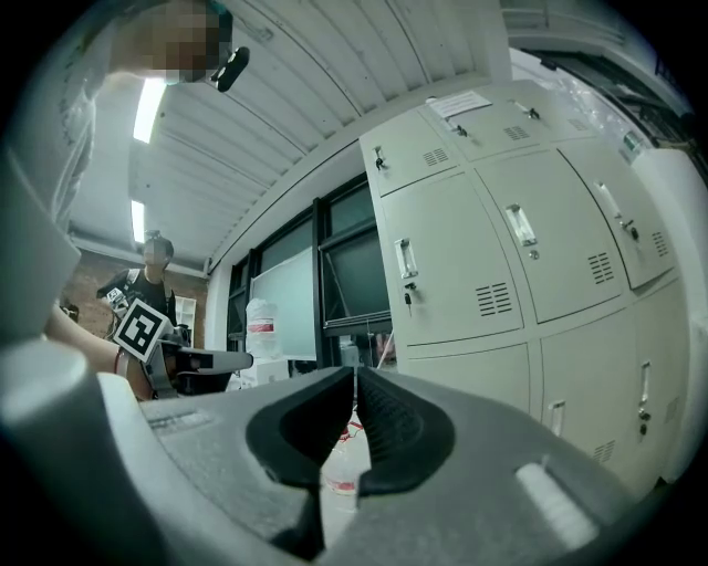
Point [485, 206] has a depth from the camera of 1.1 ft.
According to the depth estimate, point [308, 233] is 6.8 ft from the camera.
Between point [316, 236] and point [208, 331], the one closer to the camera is point [316, 236].
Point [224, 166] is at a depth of 4.8 ft.
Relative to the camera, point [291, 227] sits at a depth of 7.5 ft.
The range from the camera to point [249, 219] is 7.5 ft.
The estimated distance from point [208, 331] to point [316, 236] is 11.2 ft.
